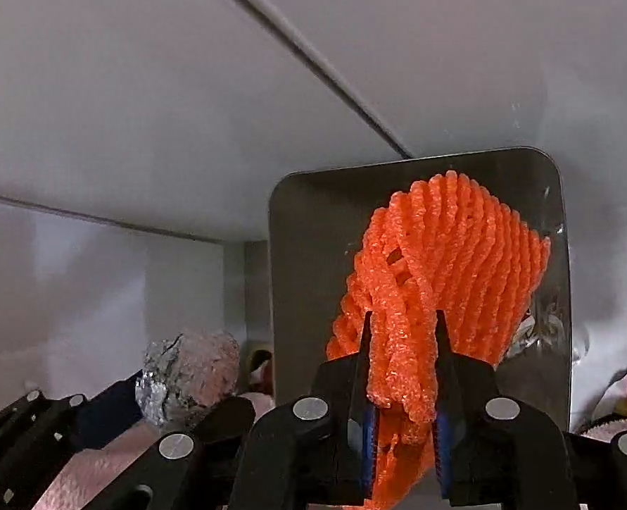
Could you estimate how far the surface at <179, 149> is from the camera in centimeters? Reply in plain English. The surface at <179, 149> is at a depth of 25.0 cm.
Let me know how far beyond the surface at <587, 96> the surface at <483, 171> sits along the viewing direction. Answer in centimeters. Reply in plain English. How much farther the surface at <483, 171> is than the surface at <587, 96> from the camera: 7.6 cm.
How far apart are the surface at <539, 27> and the surface at <587, 96> in real space, point to point in centimeters? Reply in plain English. The surface at <587, 96> lies at a distance from the surface at <539, 27> of about 6.7 cm.
How far would I have to move to get from the surface at <483, 171> to the surface at <328, 234> in a straight line in centimeters? Reply in plain English. In the real scene, the surface at <483, 171> and the surface at <328, 234> are separated by 10.6 cm, point to point.
How far off is the surface at <41, 103> from whoever took this picture in centimeters? Reply in plain English. From the viewpoint of this photo, the surface at <41, 103> is 17.3 cm away.
I'd like the distance from the camera to the surface at <539, 27>. Answer in centimeters. Reply in plain English. From the viewpoint of this photo, the surface at <539, 27> is 11.3 cm away.
Which is nearest the camera out of the surface at <381, 59> and the surface at <328, 234>? Reply in plain English. Comparing the surface at <381, 59> and the surface at <328, 234>, the smaller distance from the camera belongs to the surface at <381, 59>.
